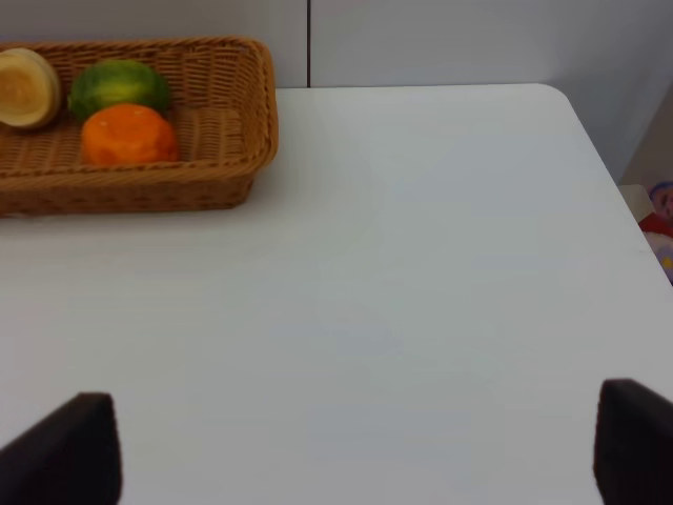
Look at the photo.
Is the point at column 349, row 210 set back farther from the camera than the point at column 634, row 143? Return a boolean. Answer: false
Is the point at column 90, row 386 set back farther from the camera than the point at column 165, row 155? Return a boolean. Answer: false
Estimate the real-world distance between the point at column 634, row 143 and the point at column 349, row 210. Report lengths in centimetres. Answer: 42.6
